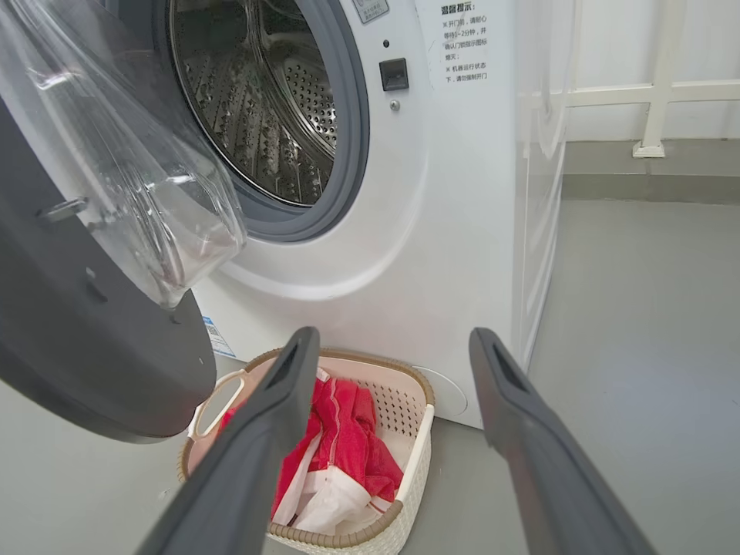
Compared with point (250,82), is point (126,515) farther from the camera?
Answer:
No.
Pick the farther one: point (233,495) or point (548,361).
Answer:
point (548,361)
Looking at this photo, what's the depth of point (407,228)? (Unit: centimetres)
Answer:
38.8
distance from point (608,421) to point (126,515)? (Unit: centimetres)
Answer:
77.1
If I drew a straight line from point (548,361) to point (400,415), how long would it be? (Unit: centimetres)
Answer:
29.3
